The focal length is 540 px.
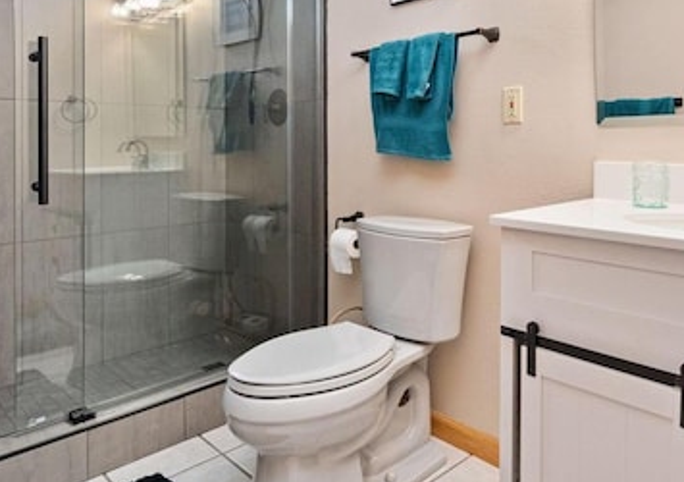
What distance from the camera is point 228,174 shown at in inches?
89.3

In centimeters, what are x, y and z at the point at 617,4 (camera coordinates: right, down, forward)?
(76, -65, 131)

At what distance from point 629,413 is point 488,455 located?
911mm

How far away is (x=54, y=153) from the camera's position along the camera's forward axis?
1.91m

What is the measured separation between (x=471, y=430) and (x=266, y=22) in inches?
68.3

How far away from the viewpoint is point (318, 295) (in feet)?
7.88

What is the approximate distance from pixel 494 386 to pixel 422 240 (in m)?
0.54

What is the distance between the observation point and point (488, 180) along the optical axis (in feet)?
5.44

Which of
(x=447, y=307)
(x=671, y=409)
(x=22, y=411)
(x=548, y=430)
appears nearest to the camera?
(x=671, y=409)

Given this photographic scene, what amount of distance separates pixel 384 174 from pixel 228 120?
686 mm

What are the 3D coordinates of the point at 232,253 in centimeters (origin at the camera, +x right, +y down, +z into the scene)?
(-43, 3, 235)

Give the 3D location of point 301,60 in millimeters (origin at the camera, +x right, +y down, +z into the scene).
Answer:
(-163, -768, 2238)

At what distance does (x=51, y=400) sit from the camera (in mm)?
1999

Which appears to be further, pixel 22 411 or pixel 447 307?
pixel 22 411

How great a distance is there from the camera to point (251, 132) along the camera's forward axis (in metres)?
2.26

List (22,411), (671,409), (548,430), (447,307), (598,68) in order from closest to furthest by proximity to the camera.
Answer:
(671,409), (548,430), (598,68), (447,307), (22,411)

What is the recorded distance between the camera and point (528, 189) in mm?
1552

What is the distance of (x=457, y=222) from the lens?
1.76 metres

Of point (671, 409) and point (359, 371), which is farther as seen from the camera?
point (359, 371)

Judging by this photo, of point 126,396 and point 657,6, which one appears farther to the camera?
point 126,396

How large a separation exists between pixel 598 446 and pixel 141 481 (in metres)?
1.37

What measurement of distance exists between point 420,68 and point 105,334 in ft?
4.75

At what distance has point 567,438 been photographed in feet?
3.48
